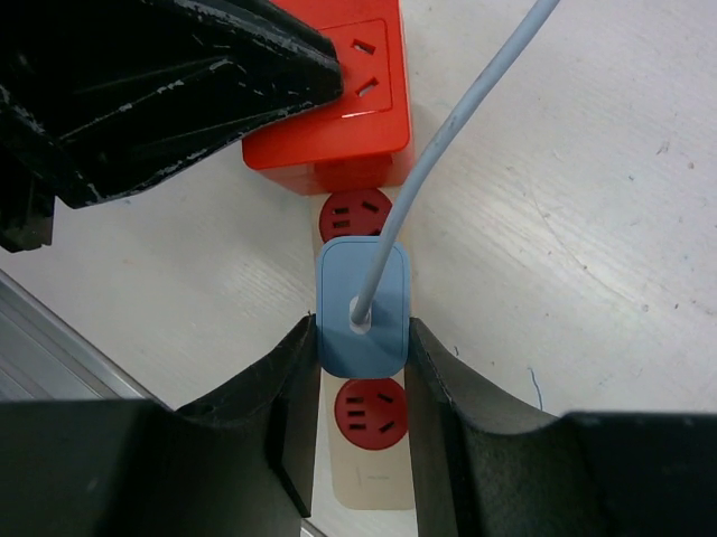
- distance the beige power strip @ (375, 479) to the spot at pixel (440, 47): 22.5 cm
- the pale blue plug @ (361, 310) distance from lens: 12.7 cm
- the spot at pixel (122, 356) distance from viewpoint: 26.2 cm
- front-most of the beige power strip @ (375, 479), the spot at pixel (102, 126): The spot at pixel (102, 126)
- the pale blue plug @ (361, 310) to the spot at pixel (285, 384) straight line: 4.3 cm
